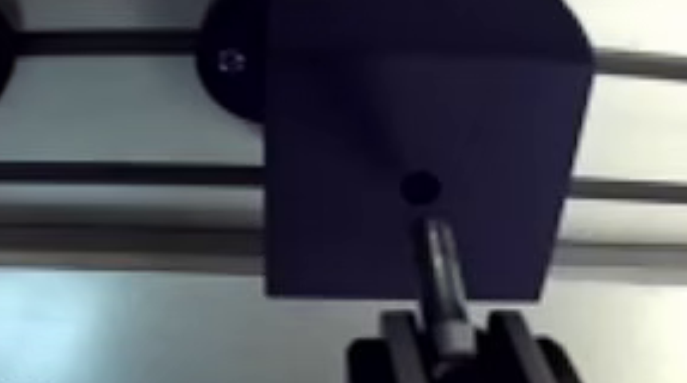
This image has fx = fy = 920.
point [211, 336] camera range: 335 millimeters
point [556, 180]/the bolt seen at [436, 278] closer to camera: the bolt seen at [436, 278]
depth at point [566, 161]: 216 millimeters
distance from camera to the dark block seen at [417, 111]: 208 millimeters
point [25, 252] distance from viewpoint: 311 millimeters
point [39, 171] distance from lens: 305 millimeters
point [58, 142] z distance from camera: 294 millimeters
